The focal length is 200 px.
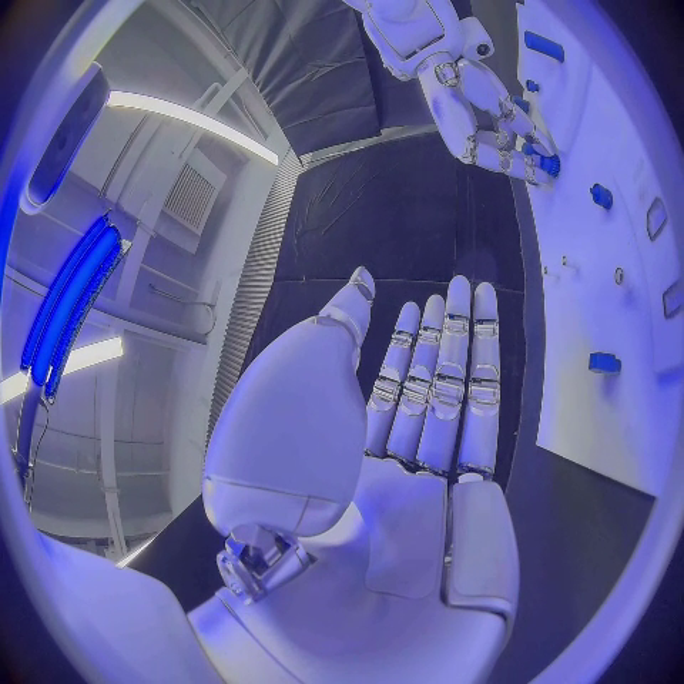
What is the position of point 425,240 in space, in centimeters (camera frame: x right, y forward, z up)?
(31.6, 67.8, 33.3)

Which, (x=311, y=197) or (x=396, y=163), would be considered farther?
(x=311, y=197)

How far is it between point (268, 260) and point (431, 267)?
1.026 meters

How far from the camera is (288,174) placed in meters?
1.317

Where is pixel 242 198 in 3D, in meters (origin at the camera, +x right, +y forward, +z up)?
(-1.028, 1.561, 1.178)

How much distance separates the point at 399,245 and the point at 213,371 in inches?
58.85

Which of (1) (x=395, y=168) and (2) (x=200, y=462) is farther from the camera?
(2) (x=200, y=462)

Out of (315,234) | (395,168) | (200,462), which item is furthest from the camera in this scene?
(200,462)

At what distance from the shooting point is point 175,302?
143.4cm

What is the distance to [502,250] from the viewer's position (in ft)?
1.696

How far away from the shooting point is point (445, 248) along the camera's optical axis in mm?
632

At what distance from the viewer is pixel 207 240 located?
158.7cm

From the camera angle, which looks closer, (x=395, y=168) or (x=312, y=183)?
(x=395, y=168)

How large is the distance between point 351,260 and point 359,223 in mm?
165

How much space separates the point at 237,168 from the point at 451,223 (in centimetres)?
230.3

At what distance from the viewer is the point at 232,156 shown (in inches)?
61.54

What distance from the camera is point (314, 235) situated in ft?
3.272

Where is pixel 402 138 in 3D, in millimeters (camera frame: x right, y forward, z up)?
(324, 823, 938)

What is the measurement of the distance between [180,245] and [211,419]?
4.571 ft

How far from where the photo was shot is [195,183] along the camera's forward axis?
132.3 centimetres

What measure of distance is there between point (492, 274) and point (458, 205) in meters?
0.275

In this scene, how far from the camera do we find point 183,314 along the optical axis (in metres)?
1.506

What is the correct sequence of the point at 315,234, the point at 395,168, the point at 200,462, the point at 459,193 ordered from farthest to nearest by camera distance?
the point at 200,462 → the point at 315,234 → the point at 395,168 → the point at 459,193
